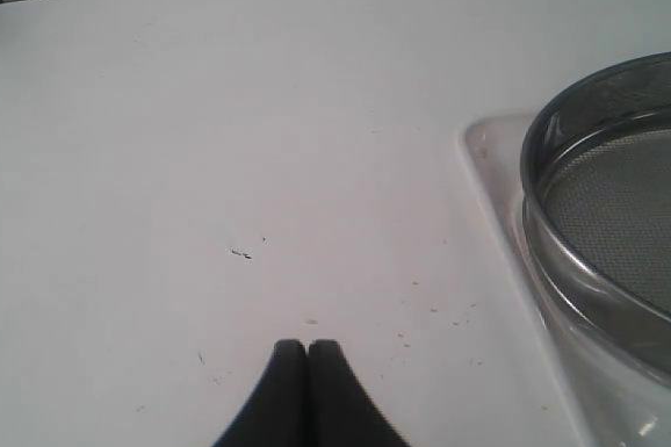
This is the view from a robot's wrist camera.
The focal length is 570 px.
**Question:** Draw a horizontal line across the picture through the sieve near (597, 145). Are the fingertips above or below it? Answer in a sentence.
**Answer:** The fingertips appear below the sieve near (597, 145) in the picture.

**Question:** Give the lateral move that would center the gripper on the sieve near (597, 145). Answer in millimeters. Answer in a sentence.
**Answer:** The lateral offset of the sieve near (597, 145) from the gripper fingertips is 172 millimeters right.

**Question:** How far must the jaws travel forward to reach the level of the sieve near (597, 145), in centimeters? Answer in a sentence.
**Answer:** The forward offset of the sieve near (597, 145) from the gripper's fingertips along the approach axis is 23.0 centimeters.

